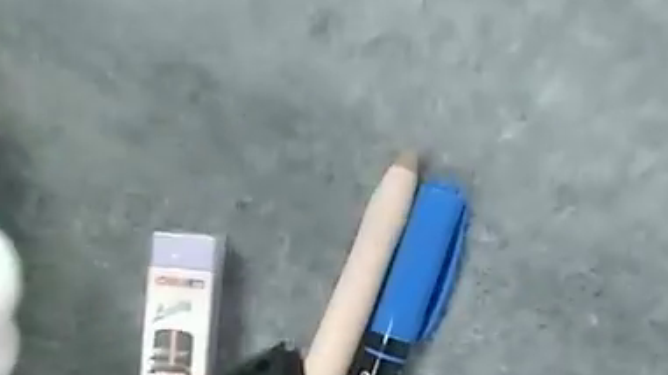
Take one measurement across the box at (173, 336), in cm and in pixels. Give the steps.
Actual span ≈ 1.7 cm
Edges: (143, 333), (214, 340)
Apparent span = √((214 − 143)² + (340 − 333)²) = 71 px
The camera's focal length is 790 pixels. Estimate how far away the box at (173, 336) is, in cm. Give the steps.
Distance from the camera = focal length × actual span / apparent span = 790 × 1.7 / 71 = 18.9 cm
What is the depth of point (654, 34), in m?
0.204
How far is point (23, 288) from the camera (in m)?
0.210
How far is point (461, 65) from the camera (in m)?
0.206
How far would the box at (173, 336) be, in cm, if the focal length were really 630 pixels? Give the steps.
Distance from the camera = focal length × actual span / apparent span = 630 × 1.7 / 71 = 15.1 cm
